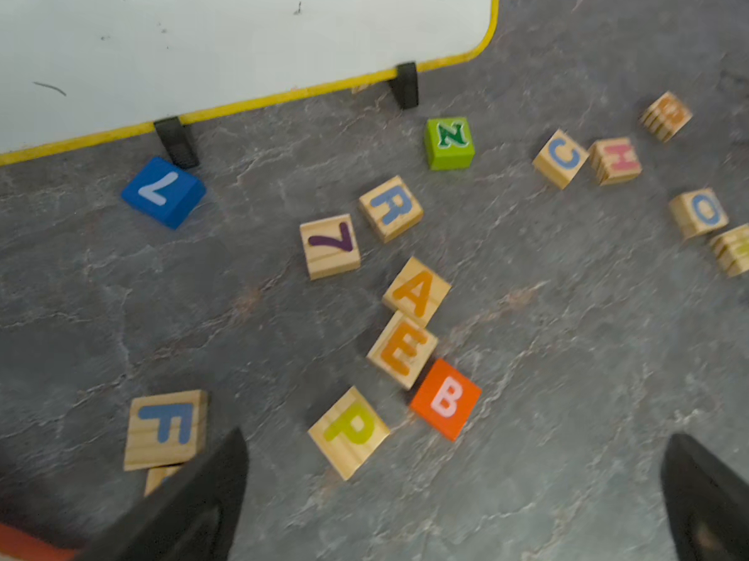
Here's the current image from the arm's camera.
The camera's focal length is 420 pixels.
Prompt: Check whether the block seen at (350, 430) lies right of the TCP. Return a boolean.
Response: False

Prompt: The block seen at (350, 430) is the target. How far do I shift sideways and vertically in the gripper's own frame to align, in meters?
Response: left: 0.045 and down: 0.097

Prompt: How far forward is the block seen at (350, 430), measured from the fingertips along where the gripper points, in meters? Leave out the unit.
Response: 0.085

